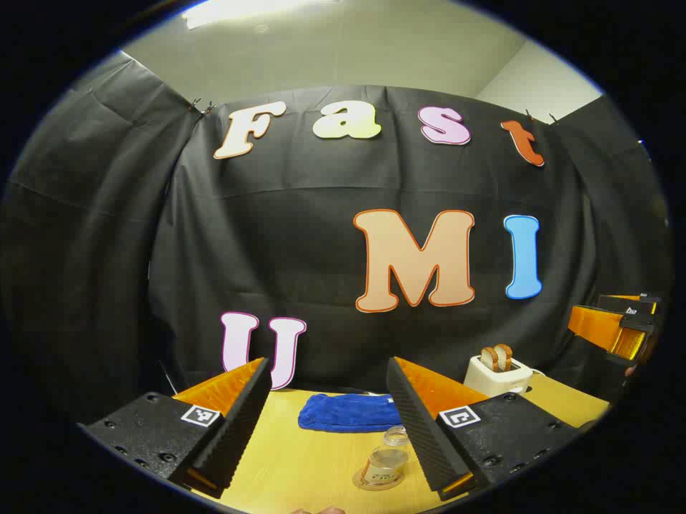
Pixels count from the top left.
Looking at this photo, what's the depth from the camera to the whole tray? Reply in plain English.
No whole tray in view, so I can't say.

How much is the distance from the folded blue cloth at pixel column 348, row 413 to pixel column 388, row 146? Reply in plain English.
I get 849 millimeters.

